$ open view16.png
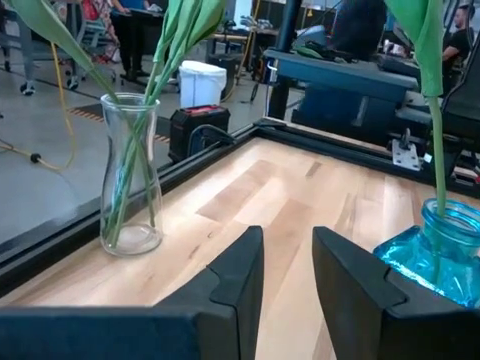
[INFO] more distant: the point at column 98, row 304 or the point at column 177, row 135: the point at column 177, row 135
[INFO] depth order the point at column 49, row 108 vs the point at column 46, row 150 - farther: the point at column 49, row 108
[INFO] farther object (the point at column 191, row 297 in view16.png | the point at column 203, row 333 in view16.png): the point at column 191, row 297 in view16.png
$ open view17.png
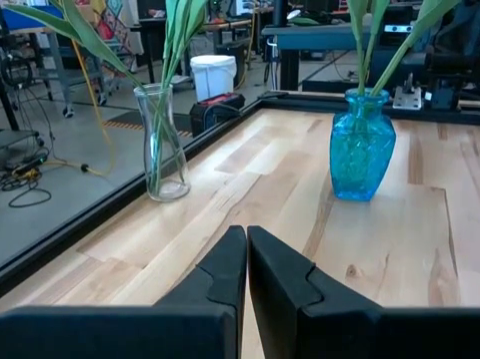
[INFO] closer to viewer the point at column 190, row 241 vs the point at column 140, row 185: the point at column 190, row 241
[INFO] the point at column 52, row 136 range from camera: 306.1 cm
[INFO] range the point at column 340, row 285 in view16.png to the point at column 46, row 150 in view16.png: 271.5 cm
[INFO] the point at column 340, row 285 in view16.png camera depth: 7.8 cm
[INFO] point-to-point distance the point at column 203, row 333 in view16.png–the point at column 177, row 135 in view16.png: 234.7 cm
